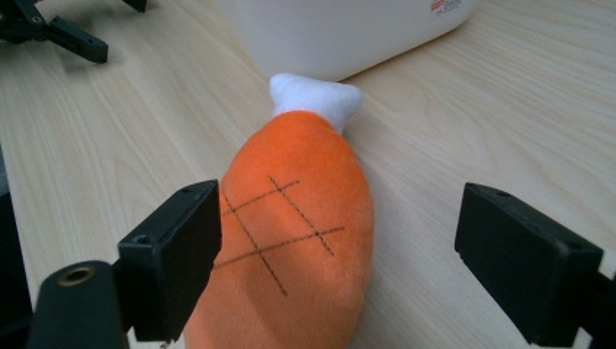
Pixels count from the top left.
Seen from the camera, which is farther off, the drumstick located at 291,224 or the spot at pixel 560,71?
spot at pixel 560,71

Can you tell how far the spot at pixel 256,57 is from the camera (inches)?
7.9

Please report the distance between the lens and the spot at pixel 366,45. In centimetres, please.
20.1

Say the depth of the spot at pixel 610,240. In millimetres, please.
142

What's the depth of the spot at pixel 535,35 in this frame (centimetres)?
22.1

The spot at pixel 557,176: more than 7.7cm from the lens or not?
Yes.

